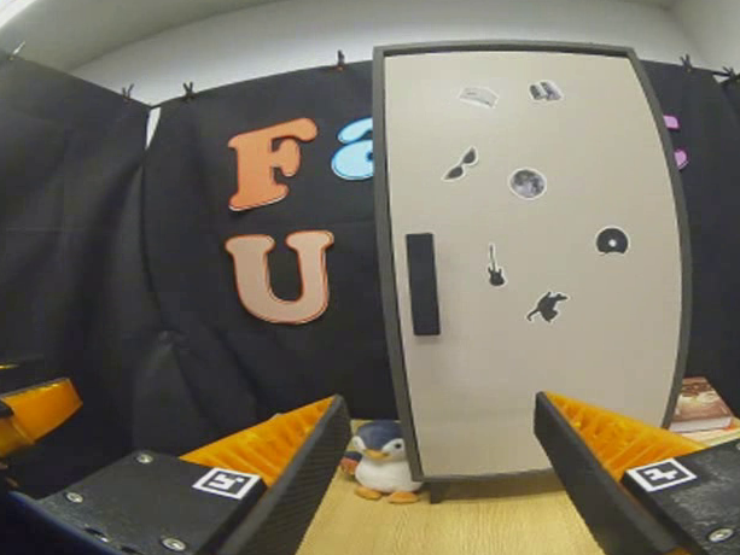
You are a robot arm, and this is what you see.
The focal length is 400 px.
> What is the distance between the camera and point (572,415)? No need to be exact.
Roughly 12cm.
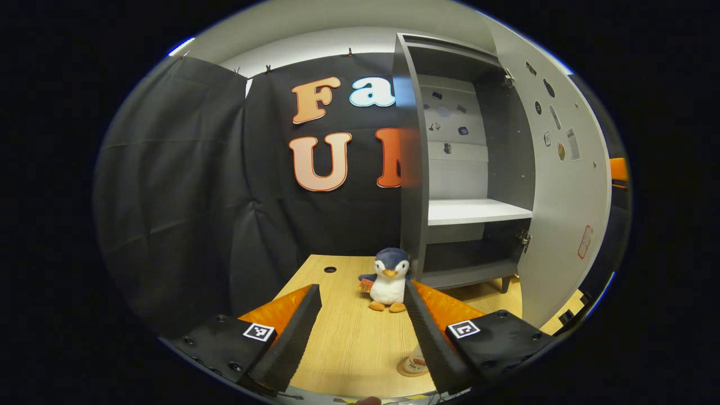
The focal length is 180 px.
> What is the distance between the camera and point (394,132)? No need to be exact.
Roughly 76cm.
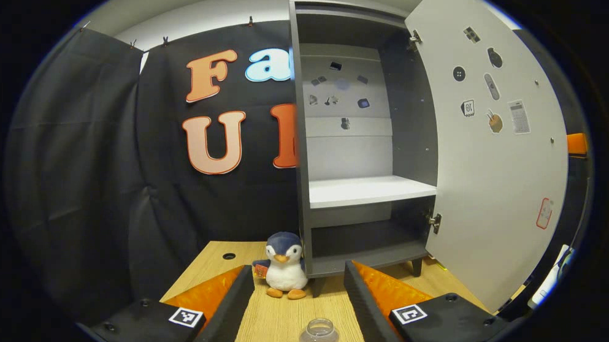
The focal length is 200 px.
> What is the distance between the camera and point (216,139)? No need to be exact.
Roughly 83cm.
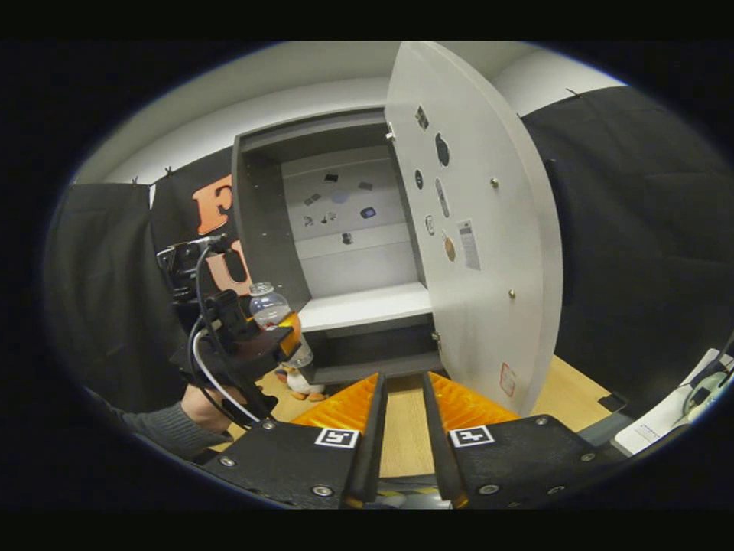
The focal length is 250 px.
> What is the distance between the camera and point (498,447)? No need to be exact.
Roughly 5cm.
